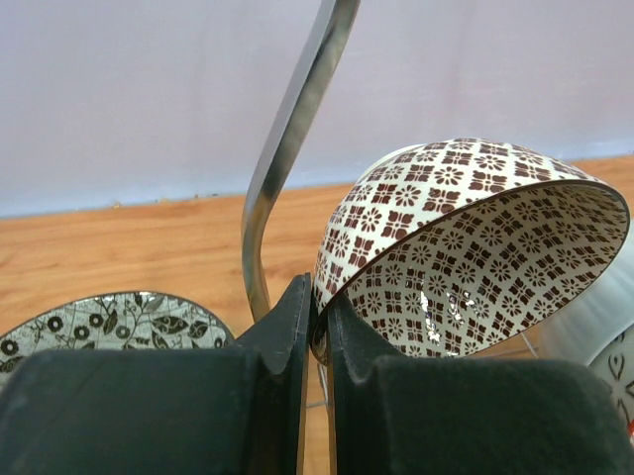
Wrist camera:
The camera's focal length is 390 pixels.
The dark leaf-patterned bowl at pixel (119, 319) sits 21 cm from the camera.
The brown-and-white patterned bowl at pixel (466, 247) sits 18 cm from the camera.
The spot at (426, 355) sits 18 cm from the camera.
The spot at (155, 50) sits 38 cm from the camera.
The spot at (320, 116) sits 44 cm from the camera.
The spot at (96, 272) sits 37 cm from the camera.
